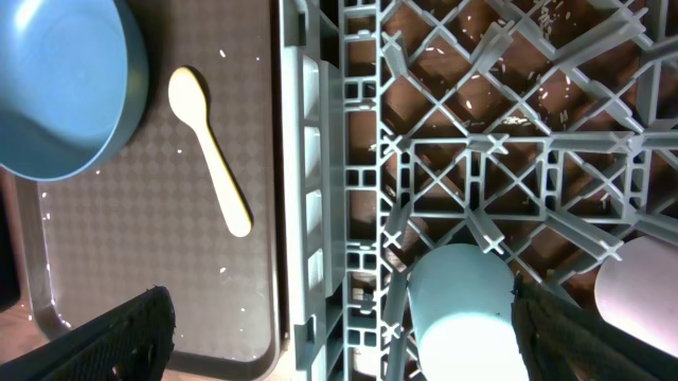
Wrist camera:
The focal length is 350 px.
Where should a text box go to avoid covering the light blue cup located at (460, 307), left or right? Format: JSON
=> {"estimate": "left"}
Scanning the gripper left-to-right across the camera view, does it line up with the light blue cup located at (460, 307) after or before crossing where it is now? Format: JSON
=> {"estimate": "after"}
If this photo were rotated 90 degrees counterclockwise, would the dark blue bowl located at (64, 86) end up nearer the bottom or top? Format: JSON
=> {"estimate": "bottom"}
